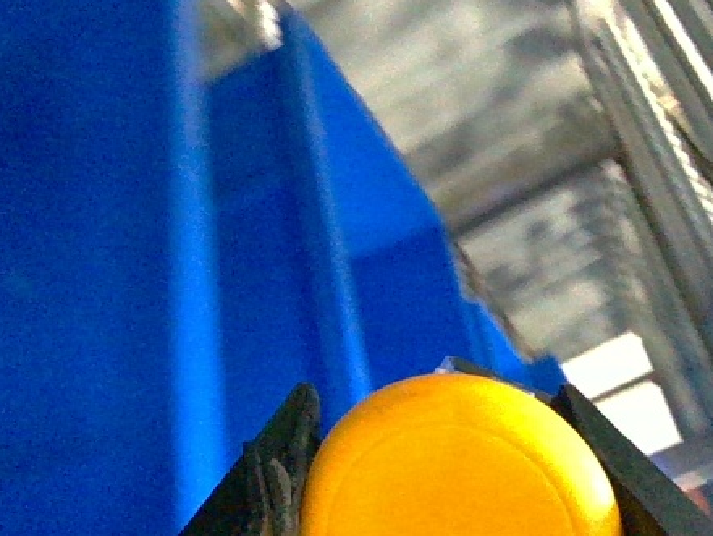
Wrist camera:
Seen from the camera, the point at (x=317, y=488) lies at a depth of 7.6 cm.
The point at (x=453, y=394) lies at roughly 7.4 cm from the camera.
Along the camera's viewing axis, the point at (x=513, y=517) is 6.8 cm out.
